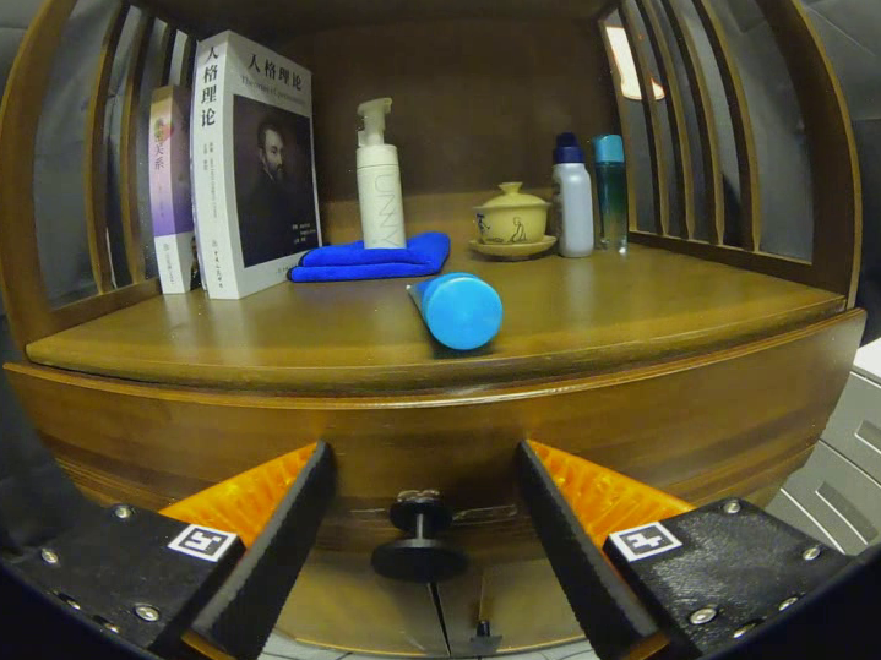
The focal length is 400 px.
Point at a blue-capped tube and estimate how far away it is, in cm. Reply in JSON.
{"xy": [460, 309], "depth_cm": 15.6}
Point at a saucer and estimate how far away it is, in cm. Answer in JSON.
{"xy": [515, 252], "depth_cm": 37.1}
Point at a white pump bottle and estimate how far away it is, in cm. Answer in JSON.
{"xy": [379, 183], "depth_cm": 38.2}
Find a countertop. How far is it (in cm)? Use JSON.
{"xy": [635, 305], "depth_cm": 20.0}
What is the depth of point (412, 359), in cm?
15.7
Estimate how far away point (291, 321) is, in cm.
22.4
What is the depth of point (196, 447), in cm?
14.0
